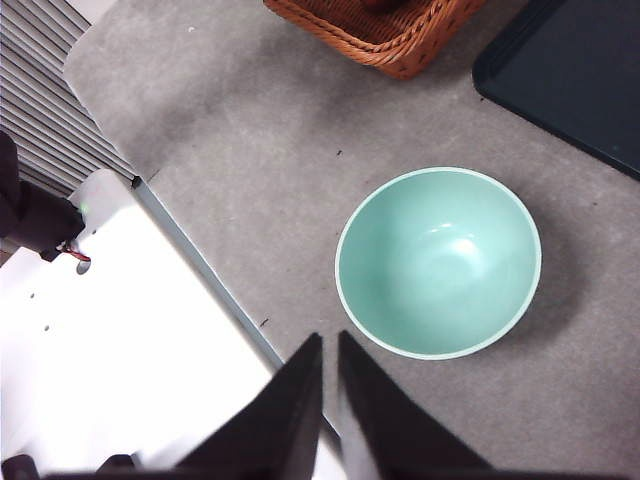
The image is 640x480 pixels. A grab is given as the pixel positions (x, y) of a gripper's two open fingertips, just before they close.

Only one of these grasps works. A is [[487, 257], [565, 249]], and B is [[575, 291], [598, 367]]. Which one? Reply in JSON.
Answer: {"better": "A", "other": "misses"}

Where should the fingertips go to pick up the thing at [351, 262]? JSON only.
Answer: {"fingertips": [[395, 174], [424, 247]]}

